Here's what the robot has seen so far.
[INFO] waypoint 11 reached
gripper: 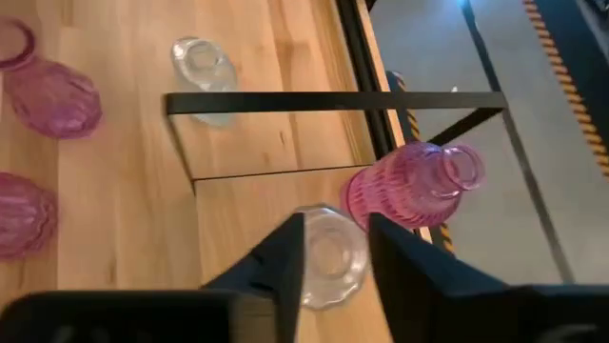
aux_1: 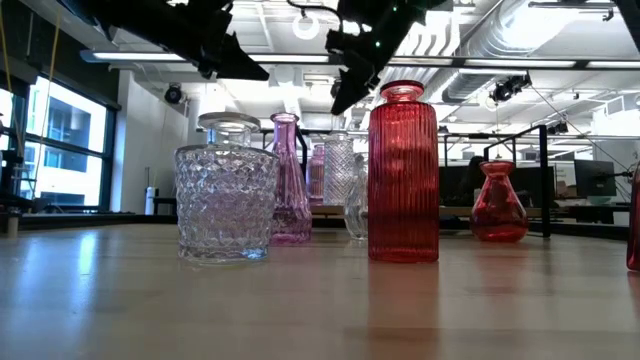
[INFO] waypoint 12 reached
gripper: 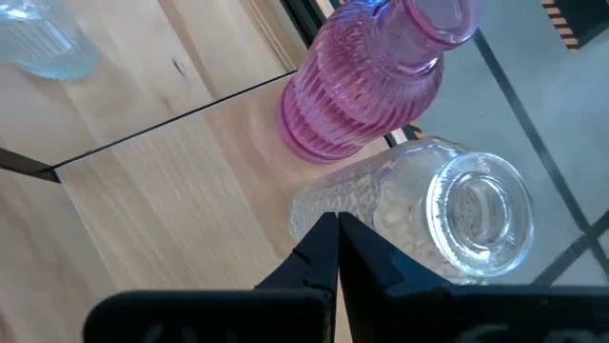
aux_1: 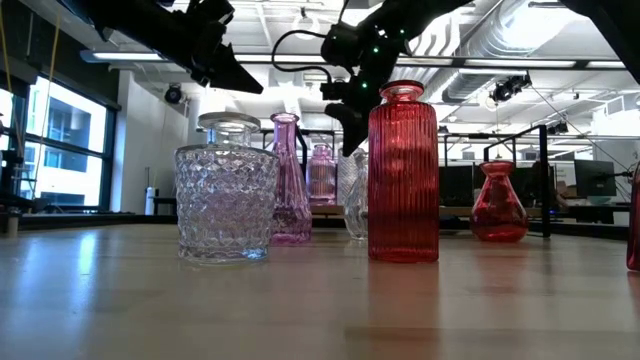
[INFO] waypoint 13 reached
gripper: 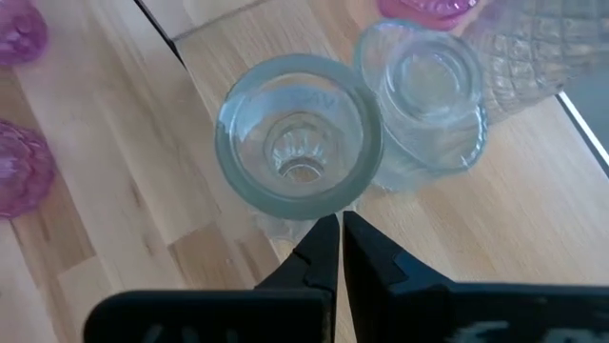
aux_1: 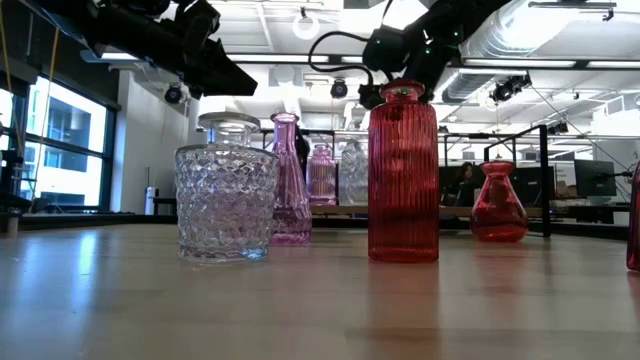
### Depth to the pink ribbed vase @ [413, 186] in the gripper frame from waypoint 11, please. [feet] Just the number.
0.7

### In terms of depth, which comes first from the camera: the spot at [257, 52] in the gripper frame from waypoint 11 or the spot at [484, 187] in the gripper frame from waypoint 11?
spot at [257, 52] in the gripper frame from waypoint 11

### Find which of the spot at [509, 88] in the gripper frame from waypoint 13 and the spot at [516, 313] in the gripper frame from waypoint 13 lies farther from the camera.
spot at [509, 88] in the gripper frame from waypoint 13

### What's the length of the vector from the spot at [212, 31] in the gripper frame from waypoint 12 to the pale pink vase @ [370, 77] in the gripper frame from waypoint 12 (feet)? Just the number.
0.6

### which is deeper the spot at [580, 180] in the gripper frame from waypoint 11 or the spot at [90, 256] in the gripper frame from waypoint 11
spot at [580, 180] in the gripper frame from waypoint 11

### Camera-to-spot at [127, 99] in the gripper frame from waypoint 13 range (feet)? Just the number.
0.8

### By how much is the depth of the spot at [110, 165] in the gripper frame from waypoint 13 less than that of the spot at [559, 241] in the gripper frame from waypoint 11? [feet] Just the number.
4.2

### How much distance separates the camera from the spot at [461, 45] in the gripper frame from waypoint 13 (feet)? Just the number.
0.4

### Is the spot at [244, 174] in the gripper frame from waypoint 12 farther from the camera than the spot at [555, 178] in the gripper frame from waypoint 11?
no

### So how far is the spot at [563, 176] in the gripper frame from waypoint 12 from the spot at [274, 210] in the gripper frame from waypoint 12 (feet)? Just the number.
6.1

